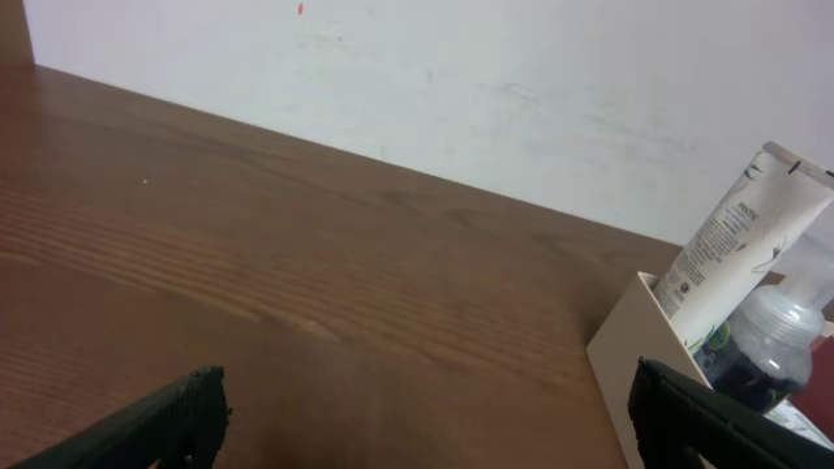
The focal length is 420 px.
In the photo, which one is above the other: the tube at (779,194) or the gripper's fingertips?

the tube at (779,194)

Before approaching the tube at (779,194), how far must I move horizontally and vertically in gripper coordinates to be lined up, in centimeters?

right: 23.2 cm, then down: 2.3 cm

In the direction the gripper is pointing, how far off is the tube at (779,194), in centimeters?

about 18.3 cm

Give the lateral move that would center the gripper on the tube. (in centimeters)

right: 23.2 cm

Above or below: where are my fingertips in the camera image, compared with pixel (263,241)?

below

